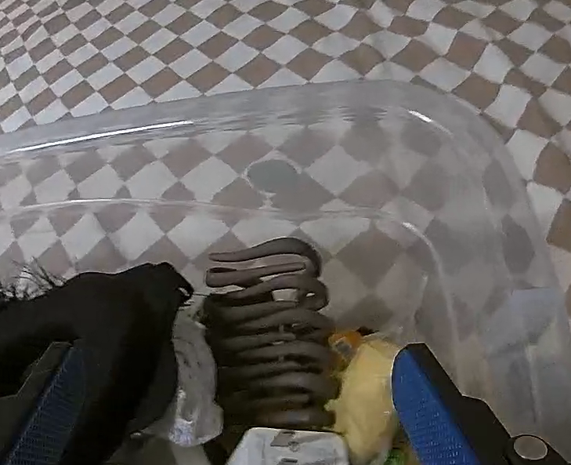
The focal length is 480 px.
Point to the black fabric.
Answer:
(96, 327)

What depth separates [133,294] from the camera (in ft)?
0.633

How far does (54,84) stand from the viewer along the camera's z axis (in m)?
0.535

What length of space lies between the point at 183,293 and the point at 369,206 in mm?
202

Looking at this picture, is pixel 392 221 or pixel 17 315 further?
pixel 392 221

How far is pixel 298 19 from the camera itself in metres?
0.513

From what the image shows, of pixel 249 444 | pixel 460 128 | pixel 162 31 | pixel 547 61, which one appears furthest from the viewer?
pixel 162 31

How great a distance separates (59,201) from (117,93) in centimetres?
14.7

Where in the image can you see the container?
(237, 107)

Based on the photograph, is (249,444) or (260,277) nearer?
(249,444)

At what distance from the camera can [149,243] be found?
387 millimetres

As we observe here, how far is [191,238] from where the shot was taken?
0.384 meters

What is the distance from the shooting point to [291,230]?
372 millimetres

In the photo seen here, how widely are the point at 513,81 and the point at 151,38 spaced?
0.418 m

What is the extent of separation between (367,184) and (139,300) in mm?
238

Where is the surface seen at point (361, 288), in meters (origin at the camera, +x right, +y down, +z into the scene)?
(0.054, 0.039, 0.337)

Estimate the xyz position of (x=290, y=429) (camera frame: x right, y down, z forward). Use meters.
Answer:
(0.004, 0.086, 0.199)

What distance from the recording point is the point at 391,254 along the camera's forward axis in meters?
0.347

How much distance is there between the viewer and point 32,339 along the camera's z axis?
19.2 centimetres
